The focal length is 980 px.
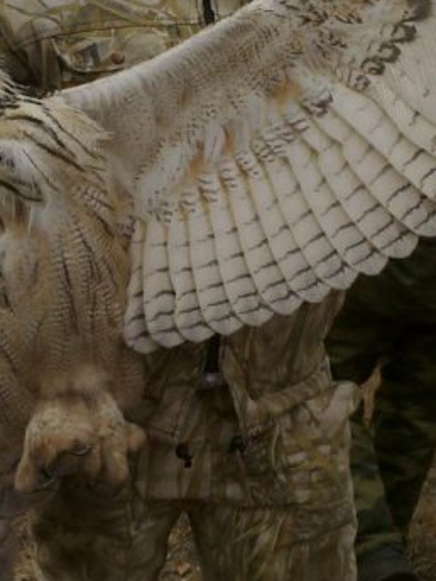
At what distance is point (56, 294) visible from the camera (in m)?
2.11

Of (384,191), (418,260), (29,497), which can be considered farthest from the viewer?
(418,260)

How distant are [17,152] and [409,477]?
300 cm

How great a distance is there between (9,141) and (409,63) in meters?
0.84

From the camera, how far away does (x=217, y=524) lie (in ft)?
8.17

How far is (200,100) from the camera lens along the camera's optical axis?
211cm

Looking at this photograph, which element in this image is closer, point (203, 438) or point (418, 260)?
point (203, 438)

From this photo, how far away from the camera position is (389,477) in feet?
14.8

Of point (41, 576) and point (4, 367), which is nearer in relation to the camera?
point (4, 367)

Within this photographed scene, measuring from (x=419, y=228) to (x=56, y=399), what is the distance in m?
0.87

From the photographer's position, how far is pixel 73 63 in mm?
2407

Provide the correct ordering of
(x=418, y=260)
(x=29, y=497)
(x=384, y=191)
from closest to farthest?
(x=384, y=191) < (x=29, y=497) < (x=418, y=260)

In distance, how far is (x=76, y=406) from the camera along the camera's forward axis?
2177 millimetres

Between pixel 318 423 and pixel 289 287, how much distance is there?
0.58 metres

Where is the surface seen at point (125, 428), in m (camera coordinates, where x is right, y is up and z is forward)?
(-0.21, -0.31, 2.19)

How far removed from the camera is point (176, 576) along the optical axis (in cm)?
468

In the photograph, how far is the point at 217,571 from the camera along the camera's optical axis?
8.30ft

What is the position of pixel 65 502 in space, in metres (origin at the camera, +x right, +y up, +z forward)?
(-0.38, -0.53, 2.45)

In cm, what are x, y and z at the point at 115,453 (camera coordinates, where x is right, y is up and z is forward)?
(-22, -35, 214)

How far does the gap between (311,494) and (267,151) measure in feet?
2.89

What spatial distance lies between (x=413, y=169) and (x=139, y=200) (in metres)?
0.62

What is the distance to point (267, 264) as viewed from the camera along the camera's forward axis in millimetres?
2036
